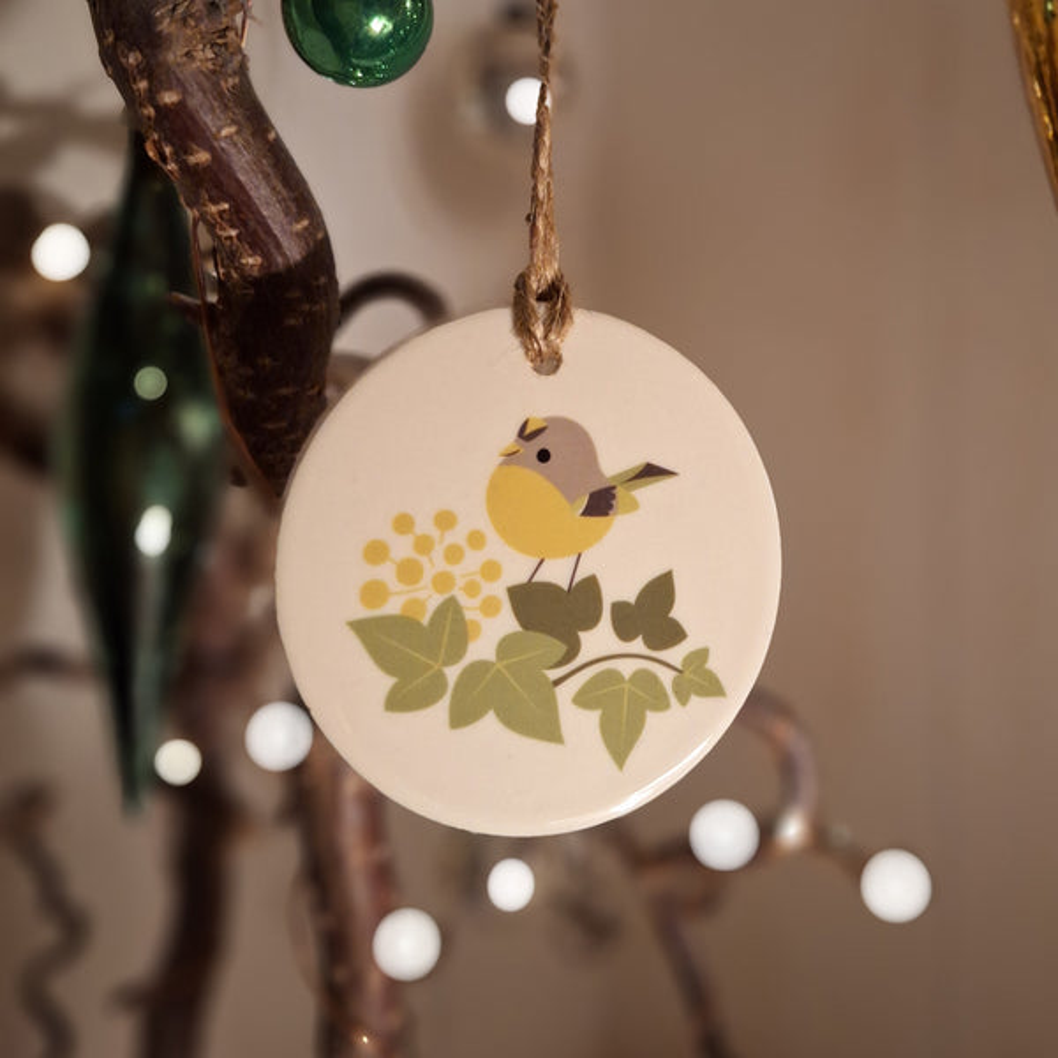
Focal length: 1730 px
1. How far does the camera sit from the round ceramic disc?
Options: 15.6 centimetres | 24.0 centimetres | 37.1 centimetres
24.0 centimetres
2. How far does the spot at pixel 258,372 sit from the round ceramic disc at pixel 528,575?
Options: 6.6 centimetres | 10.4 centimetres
6.6 centimetres
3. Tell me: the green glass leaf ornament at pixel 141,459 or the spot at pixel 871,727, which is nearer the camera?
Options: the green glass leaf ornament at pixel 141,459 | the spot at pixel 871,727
the green glass leaf ornament at pixel 141,459
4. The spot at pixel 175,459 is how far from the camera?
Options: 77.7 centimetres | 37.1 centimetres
37.1 centimetres
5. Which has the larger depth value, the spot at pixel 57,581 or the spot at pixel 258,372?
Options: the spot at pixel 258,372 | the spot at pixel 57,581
the spot at pixel 57,581
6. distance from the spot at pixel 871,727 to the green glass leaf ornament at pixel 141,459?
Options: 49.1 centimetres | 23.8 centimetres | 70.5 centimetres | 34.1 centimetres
23.8 centimetres
